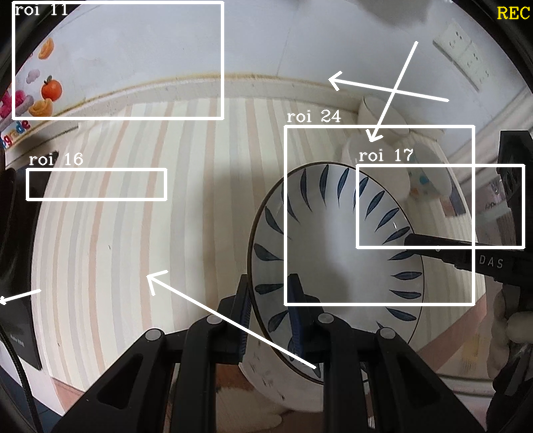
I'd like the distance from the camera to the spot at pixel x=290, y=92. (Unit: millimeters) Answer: 317 mm
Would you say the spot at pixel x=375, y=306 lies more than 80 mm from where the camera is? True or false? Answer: true
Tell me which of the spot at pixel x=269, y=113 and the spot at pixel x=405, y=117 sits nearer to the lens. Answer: the spot at pixel x=269, y=113
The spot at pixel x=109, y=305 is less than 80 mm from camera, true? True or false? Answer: false
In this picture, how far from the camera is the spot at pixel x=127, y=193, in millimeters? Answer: 222 mm
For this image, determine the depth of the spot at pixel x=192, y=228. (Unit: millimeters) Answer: 224 mm
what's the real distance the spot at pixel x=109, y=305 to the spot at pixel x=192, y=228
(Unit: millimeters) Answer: 143 mm
